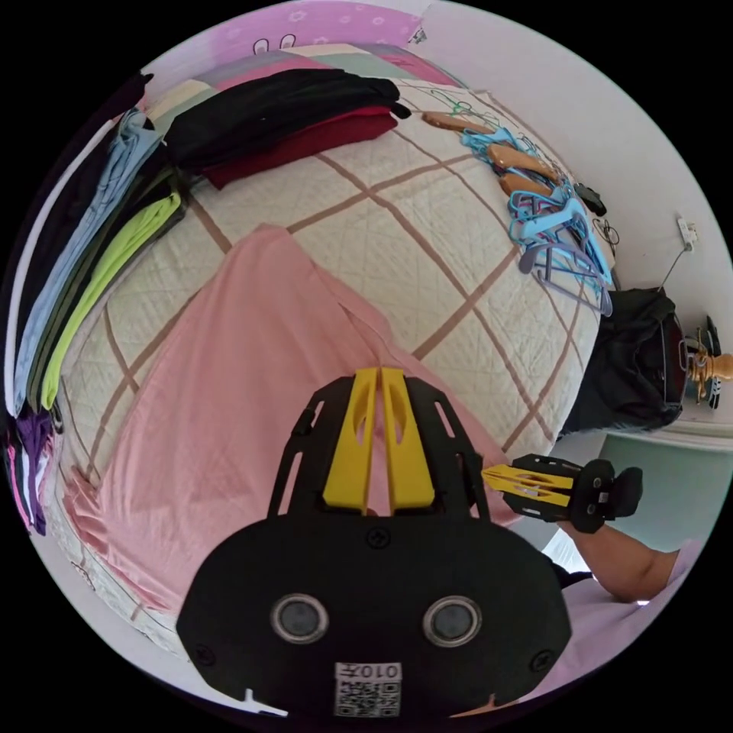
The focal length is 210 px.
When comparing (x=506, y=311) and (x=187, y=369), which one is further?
(x=506, y=311)

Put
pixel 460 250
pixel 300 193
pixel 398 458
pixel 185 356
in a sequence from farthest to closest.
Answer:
pixel 460 250 → pixel 300 193 → pixel 185 356 → pixel 398 458

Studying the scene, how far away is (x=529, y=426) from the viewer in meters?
0.243

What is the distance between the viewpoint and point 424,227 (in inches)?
8.40

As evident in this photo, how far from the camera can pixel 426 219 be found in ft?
0.704

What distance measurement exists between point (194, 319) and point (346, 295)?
0.144m

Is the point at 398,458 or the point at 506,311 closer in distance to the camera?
the point at 398,458

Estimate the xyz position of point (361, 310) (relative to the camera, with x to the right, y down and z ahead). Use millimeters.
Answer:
(-6, -58, 191)

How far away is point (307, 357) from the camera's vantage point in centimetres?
17.8

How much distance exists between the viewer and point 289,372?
175 mm

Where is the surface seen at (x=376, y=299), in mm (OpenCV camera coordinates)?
(7, -71, 198)

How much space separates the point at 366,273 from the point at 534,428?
11.82 inches

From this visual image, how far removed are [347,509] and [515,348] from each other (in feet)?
0.910

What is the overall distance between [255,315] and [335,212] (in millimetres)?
140

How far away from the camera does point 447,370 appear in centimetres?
21.4

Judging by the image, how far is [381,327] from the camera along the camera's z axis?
195 millimetres

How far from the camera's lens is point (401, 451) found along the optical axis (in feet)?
0.250

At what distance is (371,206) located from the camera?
0.656 ft

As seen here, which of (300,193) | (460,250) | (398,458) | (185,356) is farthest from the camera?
(460,250)

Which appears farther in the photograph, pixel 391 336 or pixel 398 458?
pixel 391 336

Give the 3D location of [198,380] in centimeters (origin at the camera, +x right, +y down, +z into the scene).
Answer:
(-15.1, 0.6, 15.4)

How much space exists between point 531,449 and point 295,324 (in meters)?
0.339

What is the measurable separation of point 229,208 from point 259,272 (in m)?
0.107
